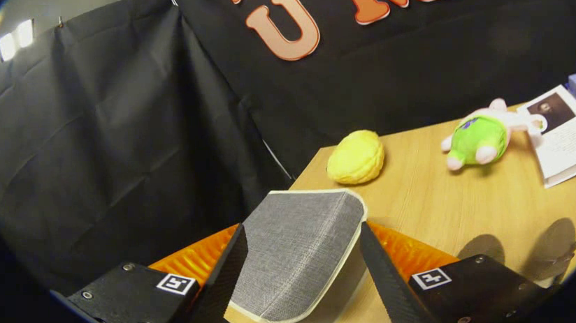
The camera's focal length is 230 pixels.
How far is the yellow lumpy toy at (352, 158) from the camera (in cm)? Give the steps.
True span ≈ 14.8 cm
Edges: (328, 158), (384, 158)
Apparent span = 384 - 328 = 56 px
Distance = focal length * true span / apparent span = 230 * 14.8 / 56 = 60.8 cm
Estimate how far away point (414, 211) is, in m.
0.407
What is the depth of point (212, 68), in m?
1.086
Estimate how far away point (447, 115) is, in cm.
65.5
